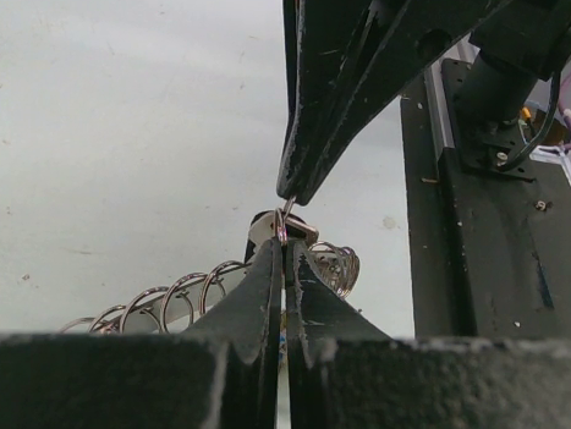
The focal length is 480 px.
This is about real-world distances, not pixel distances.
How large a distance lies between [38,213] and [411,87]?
414 millimetres

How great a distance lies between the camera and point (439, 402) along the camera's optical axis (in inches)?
1.24

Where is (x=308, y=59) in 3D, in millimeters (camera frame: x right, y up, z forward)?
(6, 41, 125)

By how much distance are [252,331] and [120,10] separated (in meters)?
0.569

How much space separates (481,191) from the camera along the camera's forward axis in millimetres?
414

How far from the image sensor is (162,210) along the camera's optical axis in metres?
0.353

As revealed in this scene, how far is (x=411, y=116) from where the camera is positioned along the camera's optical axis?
1.664ft

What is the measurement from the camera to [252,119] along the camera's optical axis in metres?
0.446

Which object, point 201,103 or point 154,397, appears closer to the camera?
point 154,397

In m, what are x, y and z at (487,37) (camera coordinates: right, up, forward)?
(0.181, 0.159, 0.418)

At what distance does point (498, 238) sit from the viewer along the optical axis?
0.378m

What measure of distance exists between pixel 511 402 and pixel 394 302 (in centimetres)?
30.9

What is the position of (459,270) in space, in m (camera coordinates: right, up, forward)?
(0.131, -0.042, 0.360)

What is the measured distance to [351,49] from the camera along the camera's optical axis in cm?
12.3

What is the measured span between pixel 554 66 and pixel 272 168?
0.256m

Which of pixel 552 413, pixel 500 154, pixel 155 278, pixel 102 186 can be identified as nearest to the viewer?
pixel 552 413

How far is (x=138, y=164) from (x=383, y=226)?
201mm

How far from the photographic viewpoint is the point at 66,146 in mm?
383

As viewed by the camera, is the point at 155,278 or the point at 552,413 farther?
the point at 155,278

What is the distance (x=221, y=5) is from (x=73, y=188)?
1.161 feet

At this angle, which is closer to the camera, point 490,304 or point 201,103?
point 490,304

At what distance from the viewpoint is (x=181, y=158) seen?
39.4cm

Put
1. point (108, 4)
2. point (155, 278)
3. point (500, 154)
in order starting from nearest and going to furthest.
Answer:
point (155, 278) < point (500, 154) < point (108, 4)
